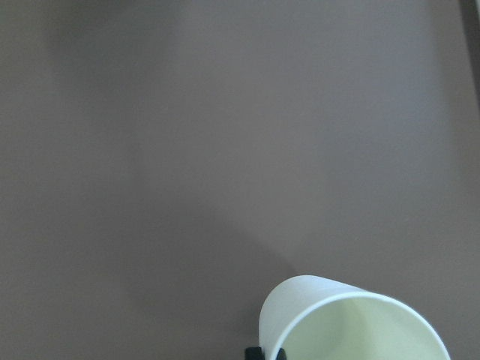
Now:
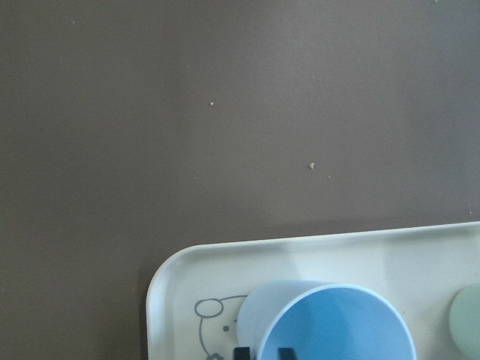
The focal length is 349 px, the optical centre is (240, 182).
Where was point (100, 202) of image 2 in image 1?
out of view
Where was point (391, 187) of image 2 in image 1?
out of view
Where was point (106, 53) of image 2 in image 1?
out of view
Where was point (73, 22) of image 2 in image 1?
out of view
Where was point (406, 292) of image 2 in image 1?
out of view
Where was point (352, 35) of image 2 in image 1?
out of view
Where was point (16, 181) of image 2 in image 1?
out of view
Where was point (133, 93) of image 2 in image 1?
out of view
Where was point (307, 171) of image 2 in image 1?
out of view
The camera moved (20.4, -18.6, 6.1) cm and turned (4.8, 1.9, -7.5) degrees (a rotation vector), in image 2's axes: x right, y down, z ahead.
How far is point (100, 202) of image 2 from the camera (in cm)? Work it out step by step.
In image 1: out of view, so can't triangulate
Depth by eye ≈ 22.4 cm
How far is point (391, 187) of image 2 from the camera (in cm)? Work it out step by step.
In image 1: out of view, so can't triangulate
Depth by eye ≈ 25.9 cm
